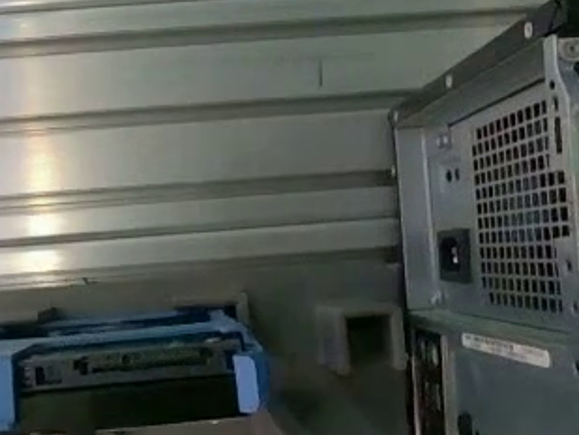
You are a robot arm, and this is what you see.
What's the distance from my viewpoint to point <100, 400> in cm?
21.4 cm.
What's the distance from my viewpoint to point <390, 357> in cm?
35.0 cm.
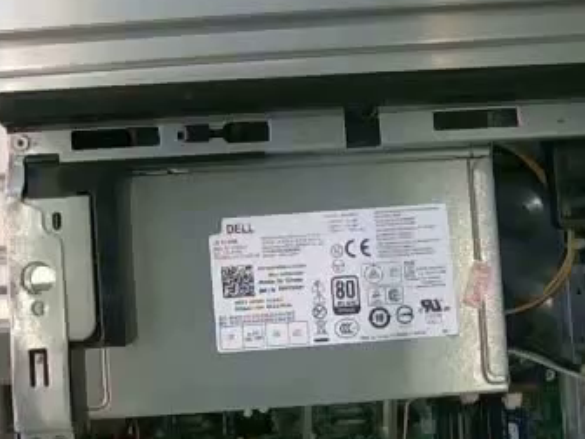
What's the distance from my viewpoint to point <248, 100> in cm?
21.4 cm.
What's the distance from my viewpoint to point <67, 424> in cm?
19.4 cm.
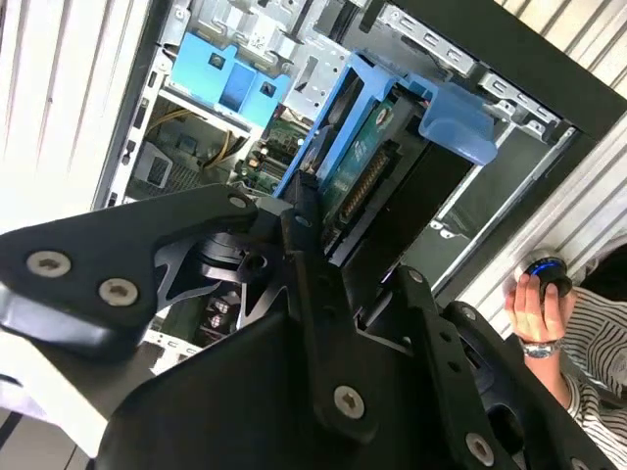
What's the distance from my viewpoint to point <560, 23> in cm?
44.0 cm.
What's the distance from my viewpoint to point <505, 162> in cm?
43.3 cm.
